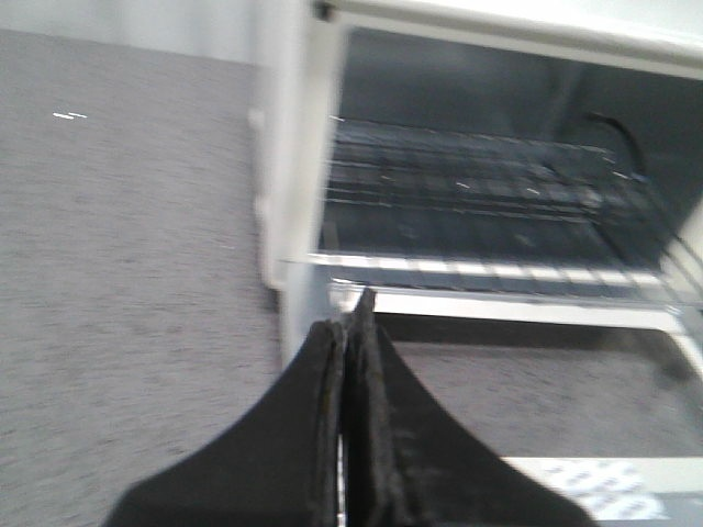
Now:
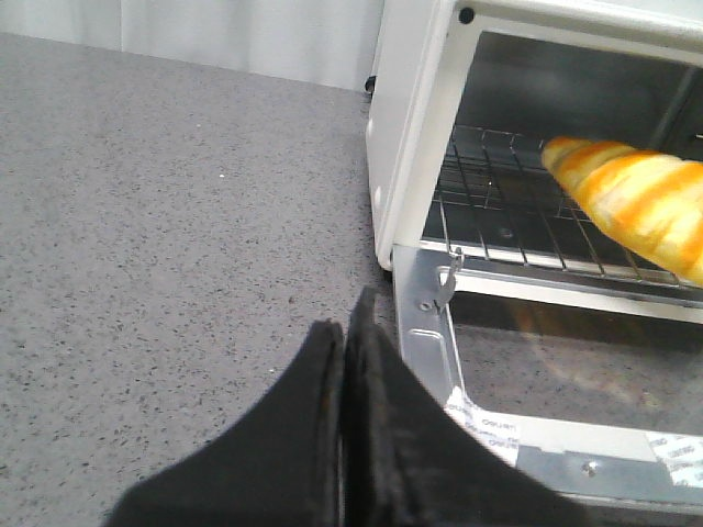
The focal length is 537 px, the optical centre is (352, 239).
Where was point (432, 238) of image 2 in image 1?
[325, 251]
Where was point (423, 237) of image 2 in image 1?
[316, 251]
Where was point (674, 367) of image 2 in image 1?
[573, 364]
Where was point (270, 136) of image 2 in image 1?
[150, 125]
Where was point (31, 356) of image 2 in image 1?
out of view
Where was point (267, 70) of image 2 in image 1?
[148, 43]
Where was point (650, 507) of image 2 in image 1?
out of view
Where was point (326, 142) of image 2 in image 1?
[216, 129]
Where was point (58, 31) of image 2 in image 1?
out of view
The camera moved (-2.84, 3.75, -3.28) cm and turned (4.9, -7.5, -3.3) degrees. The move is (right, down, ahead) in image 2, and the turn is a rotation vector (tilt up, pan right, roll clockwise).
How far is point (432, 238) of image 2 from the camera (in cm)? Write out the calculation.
In image 1: (325, 251)
Lens distortion: small
With the camera's turn undone = (325, 251) rotated by (-4.9, 7.5, 3.3) degrees = (393, 298)
Disparity in y = 298 − 238 = 60 px
Pixels from centre = 298 − 239 = 59 px
Depth = (focal length × move down − pixels from centre × move ahead) / disparity = (537 × 3.75 − 59 × (-3.28)) / 60 = (2013.75 − (-193.52)) / 60 = 2207.27 / 60 = 36.8 cm
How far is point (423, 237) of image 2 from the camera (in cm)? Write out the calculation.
In image 1: (316, 251)
Lens distortion: small
With the camera's turn undone = (316, 251) rotated by (-4.9, 7.5, 3.3) degrees = (384, 297)
Disparity in y = 297 − 237 = 60 px
Pixels from centre = 297 − 239 = 58 px
Depth = (focal length × move down − pixels from centre × move ahead) / disparity = (537 × 3.75 − 58 × (-3.28)) / 60 = (2013.75 − (-190.24)) / 60 = 2203.99 / 60 = 36.7 cm
